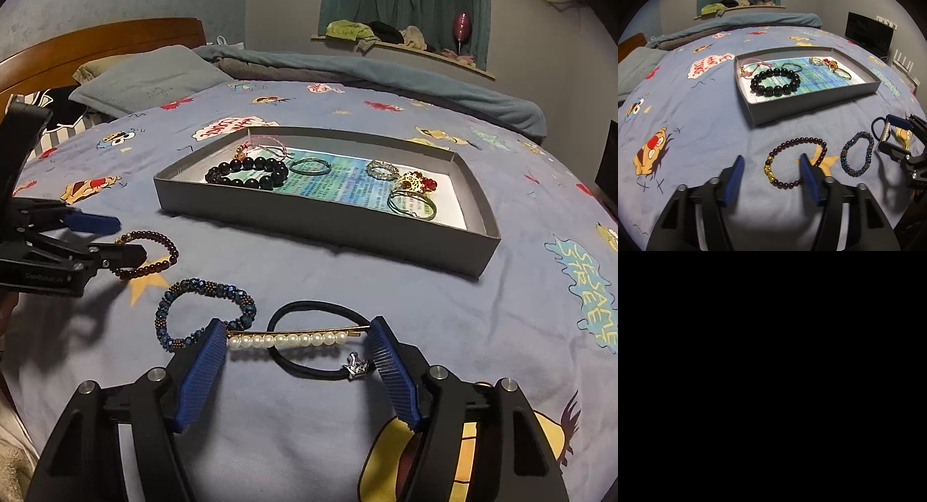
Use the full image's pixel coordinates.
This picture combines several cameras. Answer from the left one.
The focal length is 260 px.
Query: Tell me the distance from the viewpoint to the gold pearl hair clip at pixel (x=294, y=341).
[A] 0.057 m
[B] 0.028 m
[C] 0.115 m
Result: [C]
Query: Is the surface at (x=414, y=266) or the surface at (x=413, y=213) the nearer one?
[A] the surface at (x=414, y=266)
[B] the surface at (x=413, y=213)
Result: [A]
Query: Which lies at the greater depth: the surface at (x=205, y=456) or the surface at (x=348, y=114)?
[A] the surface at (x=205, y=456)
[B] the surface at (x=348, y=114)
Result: [B]
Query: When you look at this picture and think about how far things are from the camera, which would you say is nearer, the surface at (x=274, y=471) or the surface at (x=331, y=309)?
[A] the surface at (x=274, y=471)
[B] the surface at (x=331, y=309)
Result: [A]
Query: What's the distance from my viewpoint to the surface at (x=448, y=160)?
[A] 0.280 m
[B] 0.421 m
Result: [A]
